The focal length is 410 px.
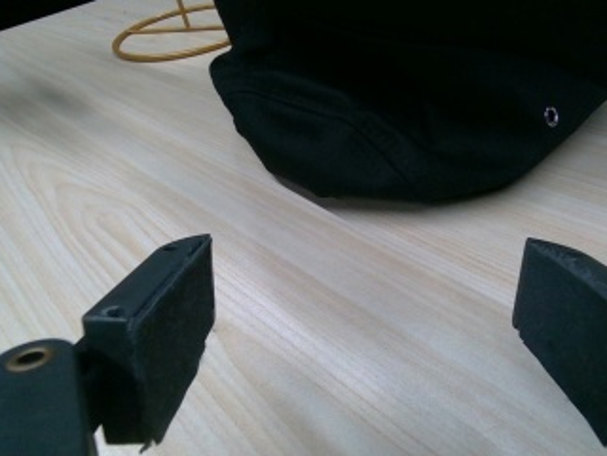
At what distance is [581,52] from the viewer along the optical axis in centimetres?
17.0

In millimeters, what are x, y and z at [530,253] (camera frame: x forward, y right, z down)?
(91, 52, 6)

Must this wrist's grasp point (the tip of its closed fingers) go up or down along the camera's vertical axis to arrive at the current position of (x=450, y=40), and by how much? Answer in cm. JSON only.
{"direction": "up", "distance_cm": 8.3}

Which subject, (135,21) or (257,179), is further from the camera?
(135,21)

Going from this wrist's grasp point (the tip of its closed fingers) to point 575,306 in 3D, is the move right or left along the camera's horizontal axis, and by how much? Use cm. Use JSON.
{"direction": "right", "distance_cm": 3.8}

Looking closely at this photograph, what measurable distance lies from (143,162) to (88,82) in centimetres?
17.5

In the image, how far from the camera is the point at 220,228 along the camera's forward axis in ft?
0.64

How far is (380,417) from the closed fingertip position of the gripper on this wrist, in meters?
0.05

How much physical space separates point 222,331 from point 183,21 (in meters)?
0.42

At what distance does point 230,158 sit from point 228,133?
2.8cm

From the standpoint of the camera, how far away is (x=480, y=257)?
0.16 metres

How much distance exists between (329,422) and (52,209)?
7.70 inches

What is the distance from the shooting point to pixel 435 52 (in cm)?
16.8

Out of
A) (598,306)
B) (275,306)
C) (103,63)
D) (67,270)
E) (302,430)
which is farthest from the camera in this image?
(103,63)

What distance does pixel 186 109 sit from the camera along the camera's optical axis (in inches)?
11.68

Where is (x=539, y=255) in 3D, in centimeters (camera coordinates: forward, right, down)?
(8.7, 5.2, 0.6)

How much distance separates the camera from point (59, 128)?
0.31 m

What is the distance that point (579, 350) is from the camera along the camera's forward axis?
7.6 centimetres

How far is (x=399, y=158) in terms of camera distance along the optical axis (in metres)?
0.18

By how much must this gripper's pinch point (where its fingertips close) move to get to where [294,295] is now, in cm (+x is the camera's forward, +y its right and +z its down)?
(4.8, -1.8, 1.9)

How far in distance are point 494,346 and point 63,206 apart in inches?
8.88

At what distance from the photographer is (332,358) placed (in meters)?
0.14

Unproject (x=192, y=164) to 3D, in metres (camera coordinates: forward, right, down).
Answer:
(0.241, -0.063, -0.037)

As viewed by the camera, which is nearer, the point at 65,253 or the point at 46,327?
the point at 46,327

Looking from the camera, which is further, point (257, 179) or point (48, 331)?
point (257, 179)

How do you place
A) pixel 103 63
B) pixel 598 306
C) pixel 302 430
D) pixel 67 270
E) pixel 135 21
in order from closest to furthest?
1. pixel 598 306
2. pixel 302 430
3. pixel 67 270
4. pixel 103 63
5. pixel 135 21

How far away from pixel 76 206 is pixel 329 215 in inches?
5.60
